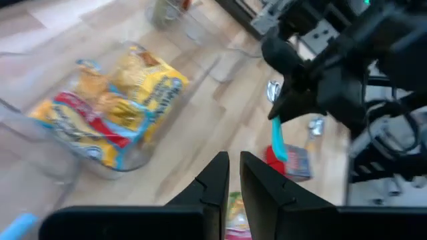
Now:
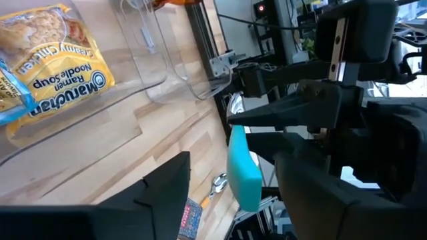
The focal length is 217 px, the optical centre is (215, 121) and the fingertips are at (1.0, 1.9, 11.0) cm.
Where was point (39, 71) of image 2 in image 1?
[142, 94]
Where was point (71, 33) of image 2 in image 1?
[145, 61]
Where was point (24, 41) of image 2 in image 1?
[126, 80]
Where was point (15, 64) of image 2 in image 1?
[129, 96]
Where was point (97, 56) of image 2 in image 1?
[167, 68]
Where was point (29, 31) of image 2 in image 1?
[126, 73]
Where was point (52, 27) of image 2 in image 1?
[134, 63]
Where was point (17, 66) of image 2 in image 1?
[131, 97]
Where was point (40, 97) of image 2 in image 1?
[151, 109]
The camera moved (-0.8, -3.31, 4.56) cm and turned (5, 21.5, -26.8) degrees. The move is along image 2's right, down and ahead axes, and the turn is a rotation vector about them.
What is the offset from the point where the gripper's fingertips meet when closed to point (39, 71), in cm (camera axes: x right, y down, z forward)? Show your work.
Match in image 1: (142, 94)
Lens distortion: small, but the shift is too small to rely on once the turn is undone
Estimated depth ~ 21.4 cm
Right of the camera ~ -17.7 cm
Down from the camera ~ -5.0 cm
Offset = (right, down, depth) - fingertips = (-17.7, -5.0, 21.4) - (1.0, 1.9, 11.0) = (-18.7, -6.9, 10.4) cm
Is that point where the fingertips would close? no
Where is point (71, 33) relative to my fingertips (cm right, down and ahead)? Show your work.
Match in image 1: (145, 61)
Lens distortion: small, but the shift is too small to rely on once the turn is undone
Estimated depth ~ 25.0 cm
Right of the camera ~ -16.9 cm
Down from the camera ~ -10.3 cm
Offset = (right, down, depth) - fingertips = (-16.9, -10.3, 25.0) - (1.0, 1.9, 11.0) = (-17.9, -12.2, 14.0) cm
Is that point where the fingertips would close? no
